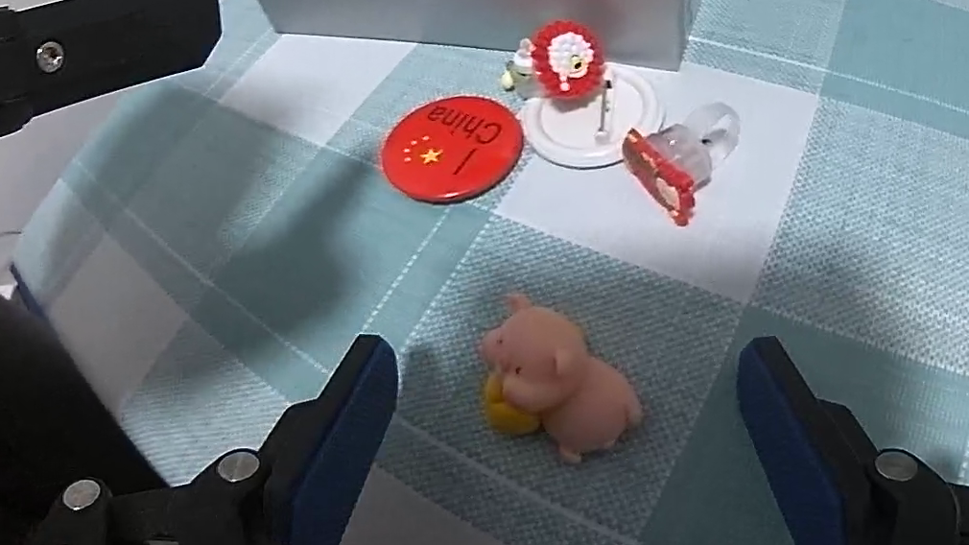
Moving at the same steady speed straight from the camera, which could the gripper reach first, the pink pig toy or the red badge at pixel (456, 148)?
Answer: the pink pig toy
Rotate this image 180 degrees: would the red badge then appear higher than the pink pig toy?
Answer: no
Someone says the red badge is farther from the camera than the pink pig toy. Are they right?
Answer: yes
